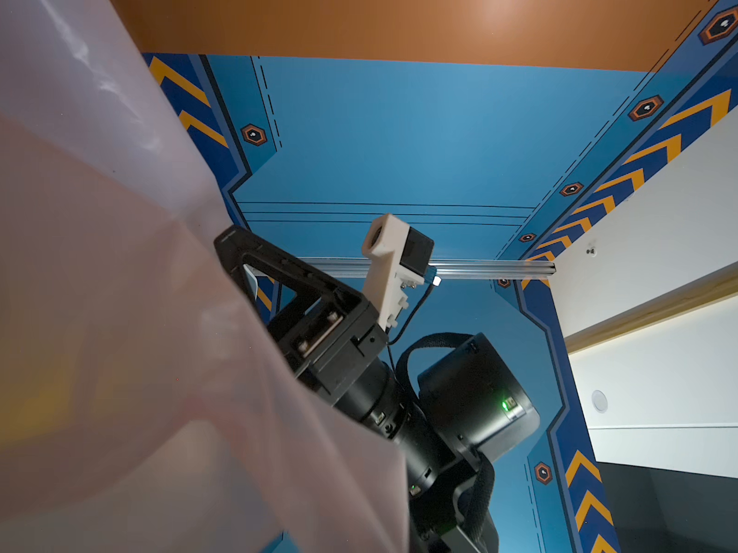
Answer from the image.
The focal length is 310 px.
Q: Of point (x=559, y=249) and point (x=197, y=113), which lies nearer to the camera?
A: point (x=197, y=113)
Q: Does point (x=217, y=92) appear closer to the camera than point (x=540, y=461) in this picture? True or false?
A: true
Q: Do you think point (x=417, y=33) or point (x=720, y=307) is closer to the camera?
A: point (x=417, y=33)
Q: Give an estimate of the distance between point (x=559, y=249) and point (x=217, y=92). Measure in centimeters. Digits only.
A: 95.0
Q: Measure how far point (x=197, y=113) and point (x=540, y=461) are from each other. Measure in centimeters. Digits only.
A: 105.2
Q: Depth to point (x=544, y=181), please. Measure in centimeters. Digits only.
A: 67.5
